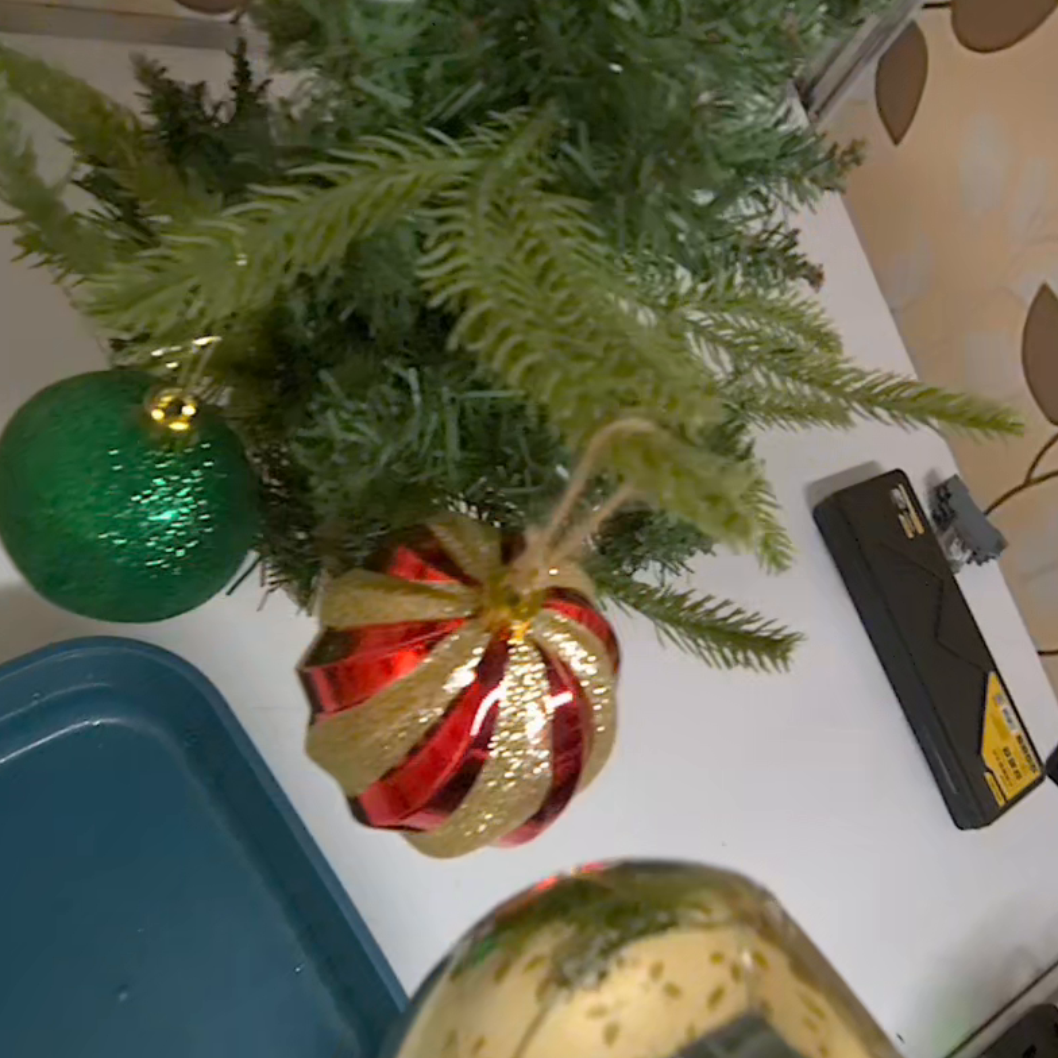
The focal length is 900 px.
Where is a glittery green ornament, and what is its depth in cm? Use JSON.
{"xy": [122, 475], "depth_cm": 20.2}
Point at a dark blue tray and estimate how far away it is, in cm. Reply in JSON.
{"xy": [68, 981], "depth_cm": 37.7}
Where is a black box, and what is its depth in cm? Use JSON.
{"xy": [895, 571], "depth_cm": 66.1}
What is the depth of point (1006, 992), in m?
0.624
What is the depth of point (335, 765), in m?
0.194
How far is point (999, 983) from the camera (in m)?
0.624
